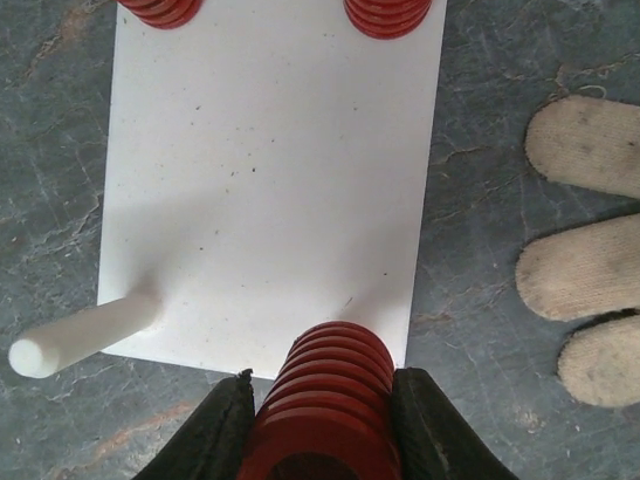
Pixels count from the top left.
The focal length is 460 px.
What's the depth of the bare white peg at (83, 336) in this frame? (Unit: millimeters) about 129 mm
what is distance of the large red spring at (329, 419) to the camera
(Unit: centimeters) about 7.7 cm
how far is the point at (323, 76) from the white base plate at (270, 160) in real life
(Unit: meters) about 0.037 m
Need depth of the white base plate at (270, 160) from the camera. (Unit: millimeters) about 173 mm
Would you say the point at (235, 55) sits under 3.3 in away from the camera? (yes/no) no
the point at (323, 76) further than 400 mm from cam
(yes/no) no
